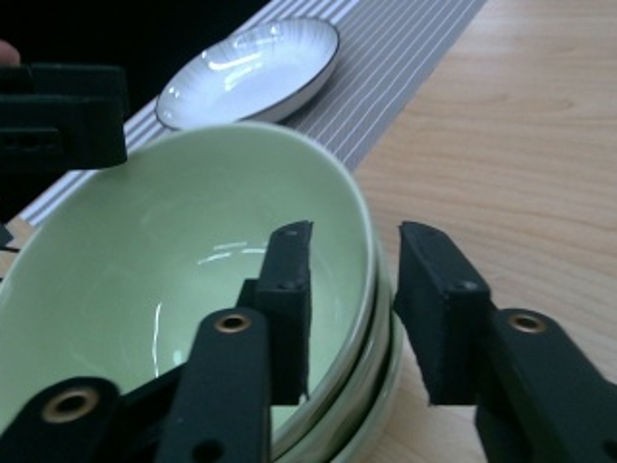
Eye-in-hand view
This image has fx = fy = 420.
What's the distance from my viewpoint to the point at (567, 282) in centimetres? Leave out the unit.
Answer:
19.0
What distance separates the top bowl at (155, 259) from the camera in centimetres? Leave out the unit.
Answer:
16.9
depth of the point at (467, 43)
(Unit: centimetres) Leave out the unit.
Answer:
34.5
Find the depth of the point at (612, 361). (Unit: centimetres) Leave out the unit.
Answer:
16.4
